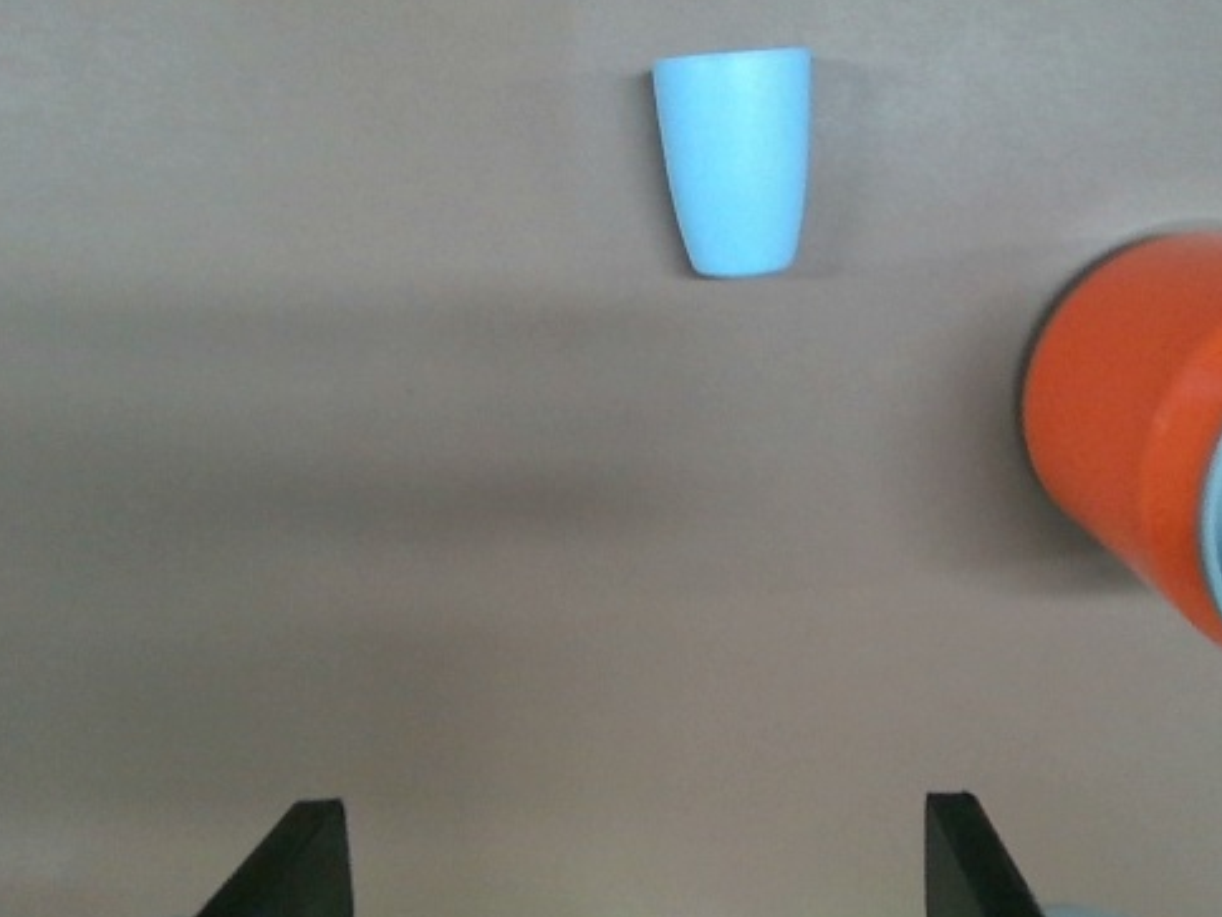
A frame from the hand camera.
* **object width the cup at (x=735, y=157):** 0.071 meters
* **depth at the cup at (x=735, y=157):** 0.464 meters
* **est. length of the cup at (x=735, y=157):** 0.106 meters
